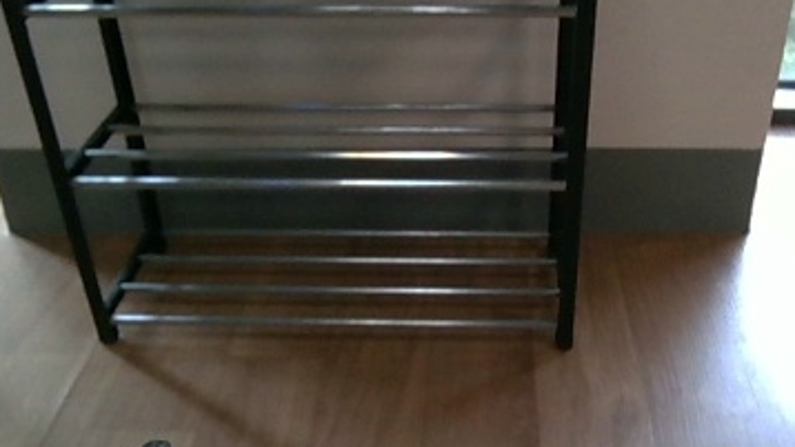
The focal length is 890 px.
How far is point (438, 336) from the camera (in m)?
0.971
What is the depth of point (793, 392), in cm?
89.4
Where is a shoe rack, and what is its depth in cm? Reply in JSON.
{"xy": [500, 276], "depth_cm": 108.0}
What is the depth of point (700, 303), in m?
1.031
